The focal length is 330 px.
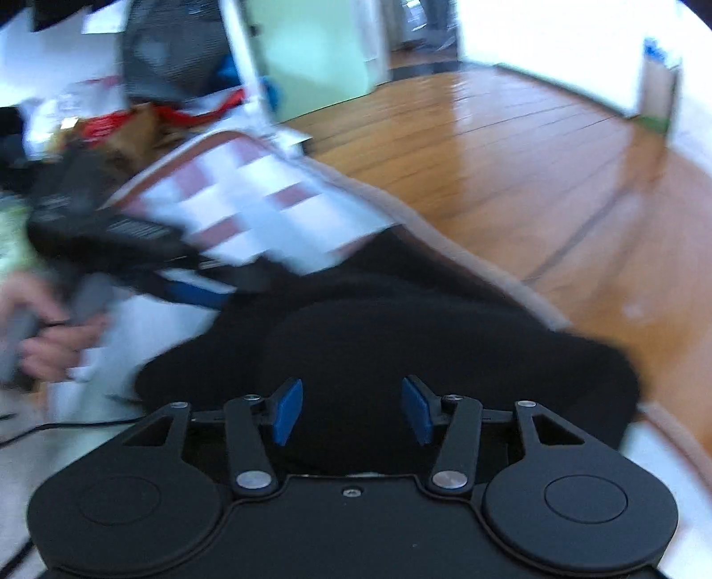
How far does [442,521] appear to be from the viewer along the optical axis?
0.046 m

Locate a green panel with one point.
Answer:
[311,53]

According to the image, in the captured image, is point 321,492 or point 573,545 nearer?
point 573,545

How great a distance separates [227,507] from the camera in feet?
0.163

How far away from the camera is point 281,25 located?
70.3 centimetres

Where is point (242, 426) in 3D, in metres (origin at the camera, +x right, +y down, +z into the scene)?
(-0.027, 0.030, 0.079)

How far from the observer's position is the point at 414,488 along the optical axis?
2.17 inches

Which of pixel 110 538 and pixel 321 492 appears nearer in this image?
pixel 110 538

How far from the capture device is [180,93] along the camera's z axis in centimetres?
59.1

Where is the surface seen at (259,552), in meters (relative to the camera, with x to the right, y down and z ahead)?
(-0.014, 0.037, 0.039)

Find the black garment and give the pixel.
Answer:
(400, 321)

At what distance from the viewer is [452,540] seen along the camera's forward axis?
0.135 ft

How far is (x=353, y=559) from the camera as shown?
39mm

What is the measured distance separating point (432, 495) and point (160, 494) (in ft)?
0.166

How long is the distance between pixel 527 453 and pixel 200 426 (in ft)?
0.269

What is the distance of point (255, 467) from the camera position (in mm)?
60

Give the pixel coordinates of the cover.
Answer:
(267, 195)

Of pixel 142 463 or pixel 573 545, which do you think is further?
pixel 142 463

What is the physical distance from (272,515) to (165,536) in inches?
0.75

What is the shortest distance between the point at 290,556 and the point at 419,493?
26mm
